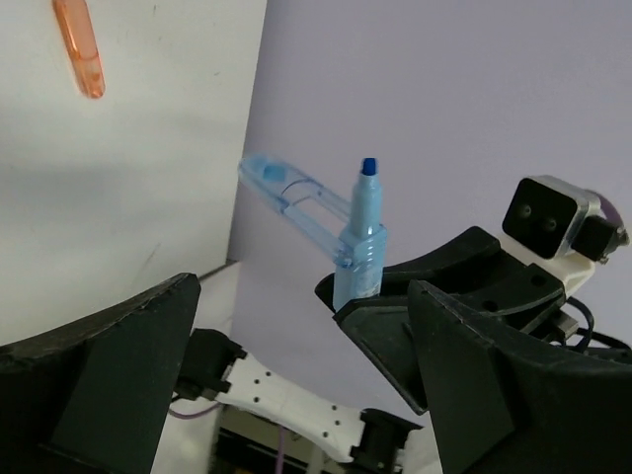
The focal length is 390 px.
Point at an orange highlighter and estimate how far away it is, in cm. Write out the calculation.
Pixel: (73, 15)
Edges: (68, 51), (96, 42)
Size in the image = √((96 - 68)² + (51 - 42)²) = 29 px
Physical size ≈ 2.5 cm
Depth = focal length · physical size / size in the image = 390 · 2.5 / 29 = 33.6 cm
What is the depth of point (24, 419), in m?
0.06
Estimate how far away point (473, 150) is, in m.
0.65
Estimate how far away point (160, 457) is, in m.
0.71
